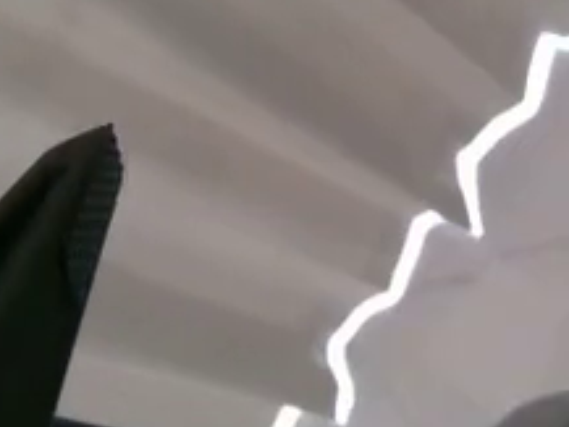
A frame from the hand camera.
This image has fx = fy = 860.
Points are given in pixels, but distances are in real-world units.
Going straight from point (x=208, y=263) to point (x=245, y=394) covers 0.27 meters.
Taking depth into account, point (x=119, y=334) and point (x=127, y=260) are 0.12 meters apart.
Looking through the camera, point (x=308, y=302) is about 1.44 meters away.
